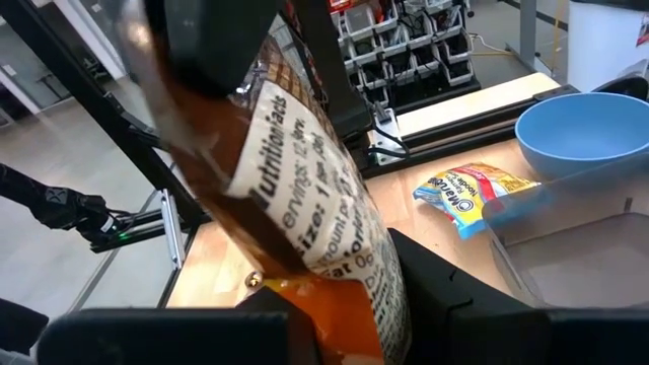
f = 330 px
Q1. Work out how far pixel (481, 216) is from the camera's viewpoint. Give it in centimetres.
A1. about 38.2 cm

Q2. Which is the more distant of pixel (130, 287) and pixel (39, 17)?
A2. pixel (130, 287)

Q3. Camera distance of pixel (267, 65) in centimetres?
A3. about 6.1 cm

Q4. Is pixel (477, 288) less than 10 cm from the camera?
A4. yes

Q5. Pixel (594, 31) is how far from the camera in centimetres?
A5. about 158.5 cm

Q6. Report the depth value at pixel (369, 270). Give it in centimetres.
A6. about 6.3 cm

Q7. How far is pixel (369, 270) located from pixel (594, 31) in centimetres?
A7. about 214.6 cm

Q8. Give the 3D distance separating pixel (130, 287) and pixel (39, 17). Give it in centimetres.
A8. about 183.9 cm

